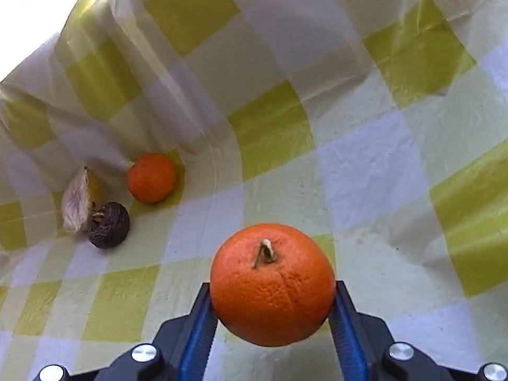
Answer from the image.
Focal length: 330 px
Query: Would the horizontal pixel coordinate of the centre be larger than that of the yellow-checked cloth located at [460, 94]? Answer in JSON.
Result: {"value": "no"}
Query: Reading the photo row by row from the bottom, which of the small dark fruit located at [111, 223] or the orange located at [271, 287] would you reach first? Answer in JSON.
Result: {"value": "the orange"}
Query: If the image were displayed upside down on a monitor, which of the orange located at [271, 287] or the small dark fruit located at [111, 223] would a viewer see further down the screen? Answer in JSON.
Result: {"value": "the small dark fruit"}
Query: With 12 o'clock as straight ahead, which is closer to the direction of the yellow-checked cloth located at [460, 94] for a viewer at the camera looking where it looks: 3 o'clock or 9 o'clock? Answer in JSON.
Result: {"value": "3 o'clock"}
